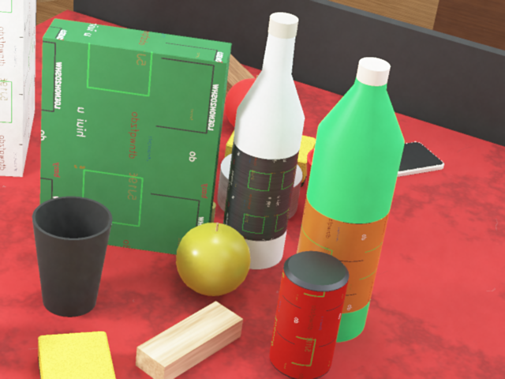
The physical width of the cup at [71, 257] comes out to 6.9 centimetres.
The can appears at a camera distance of 105.3 centimetres.
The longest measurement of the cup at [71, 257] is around 12.8 centimetres.
